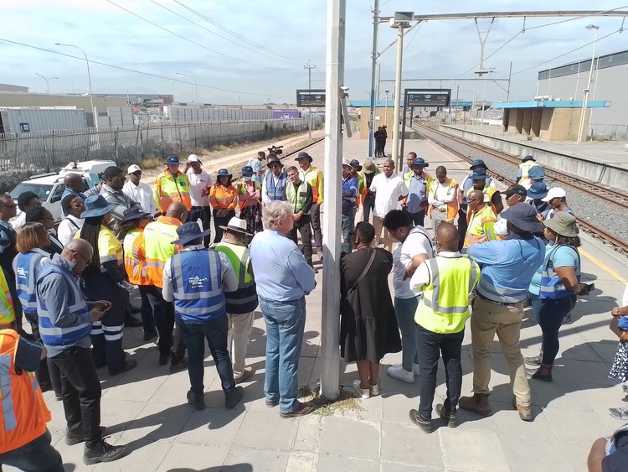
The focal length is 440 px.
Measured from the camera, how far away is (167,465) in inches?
131

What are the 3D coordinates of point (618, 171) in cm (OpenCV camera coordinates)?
(1210, -256, 1747)

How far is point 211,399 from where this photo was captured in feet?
13.7

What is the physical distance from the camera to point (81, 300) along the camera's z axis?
331 cm

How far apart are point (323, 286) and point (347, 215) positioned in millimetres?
3860

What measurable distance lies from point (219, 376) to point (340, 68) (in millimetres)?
2905

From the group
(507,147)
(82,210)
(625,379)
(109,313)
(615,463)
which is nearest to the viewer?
(615,463)

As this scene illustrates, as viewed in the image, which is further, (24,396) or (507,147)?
(507,147)

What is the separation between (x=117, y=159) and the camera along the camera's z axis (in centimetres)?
2525

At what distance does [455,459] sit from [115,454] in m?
2.62

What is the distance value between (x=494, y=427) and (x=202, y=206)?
633 cm

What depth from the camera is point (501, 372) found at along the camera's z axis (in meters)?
4.58

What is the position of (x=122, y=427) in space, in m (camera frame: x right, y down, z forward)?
(-1.64, 1.65, 3.78)

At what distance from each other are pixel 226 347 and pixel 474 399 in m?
2.27

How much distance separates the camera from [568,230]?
3998 millimetres

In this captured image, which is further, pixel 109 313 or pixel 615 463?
pixel 109 313

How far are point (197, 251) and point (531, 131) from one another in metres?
50.8

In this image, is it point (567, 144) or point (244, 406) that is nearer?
point (244, 406)

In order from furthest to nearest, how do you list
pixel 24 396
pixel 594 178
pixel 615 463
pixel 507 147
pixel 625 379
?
pixel 507 147
pixel 594 178
pixel 625 379
pixel 24 396
pixel 615 463

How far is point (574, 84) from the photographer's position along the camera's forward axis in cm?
6228

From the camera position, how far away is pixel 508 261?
353 centimetres

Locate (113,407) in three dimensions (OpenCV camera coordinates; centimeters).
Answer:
(-184, 158, 404)

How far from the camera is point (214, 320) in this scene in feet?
12.2
